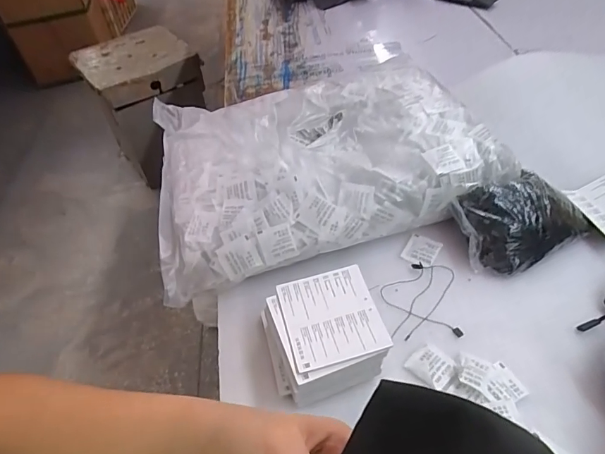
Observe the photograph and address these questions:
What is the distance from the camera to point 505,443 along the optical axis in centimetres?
16.5

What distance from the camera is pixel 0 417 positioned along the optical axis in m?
0.307

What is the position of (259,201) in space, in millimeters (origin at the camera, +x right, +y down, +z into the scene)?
(-50, -30, 507)

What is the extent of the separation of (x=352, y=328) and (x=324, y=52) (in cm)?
73.7

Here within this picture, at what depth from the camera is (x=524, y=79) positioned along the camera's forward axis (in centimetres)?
66.9

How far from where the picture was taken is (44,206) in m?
1.910

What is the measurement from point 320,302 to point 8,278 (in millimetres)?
1653

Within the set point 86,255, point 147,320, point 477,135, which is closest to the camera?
point 477,135

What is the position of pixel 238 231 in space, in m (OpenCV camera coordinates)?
(-0.074, 0.005, 0.499)

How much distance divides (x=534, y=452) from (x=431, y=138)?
1.495 feet

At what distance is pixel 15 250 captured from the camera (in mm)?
1940

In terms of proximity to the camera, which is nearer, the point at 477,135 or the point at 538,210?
the point at 538,210

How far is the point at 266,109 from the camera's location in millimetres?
641

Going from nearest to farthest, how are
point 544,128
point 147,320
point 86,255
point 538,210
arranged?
point 538,210
point 544,128
point 147,320
point 86,255

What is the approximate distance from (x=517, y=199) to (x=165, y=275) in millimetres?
423

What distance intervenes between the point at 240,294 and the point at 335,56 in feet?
2.129

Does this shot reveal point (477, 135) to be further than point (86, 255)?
No

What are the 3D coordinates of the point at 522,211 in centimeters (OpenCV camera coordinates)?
(25.4, -1.8, 49.6)

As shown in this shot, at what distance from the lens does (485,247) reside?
504 mm

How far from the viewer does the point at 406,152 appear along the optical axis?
0.547 meters

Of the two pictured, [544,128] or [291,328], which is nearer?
[291,328]

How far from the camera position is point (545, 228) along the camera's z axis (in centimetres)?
49.9

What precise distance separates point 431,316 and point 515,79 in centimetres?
42.6
